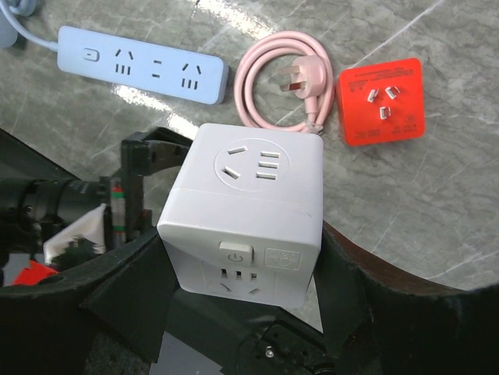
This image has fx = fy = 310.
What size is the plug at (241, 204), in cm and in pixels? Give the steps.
Physical size ≈ 7.6 cm
Opposite edges: (232, 297), (250, 128)
Size in the image = sqrt((250 - 232)^2 + (297 - 128)^2) = 170 px
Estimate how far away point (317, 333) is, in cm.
36.0
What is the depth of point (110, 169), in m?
0.36
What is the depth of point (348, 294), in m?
0.08
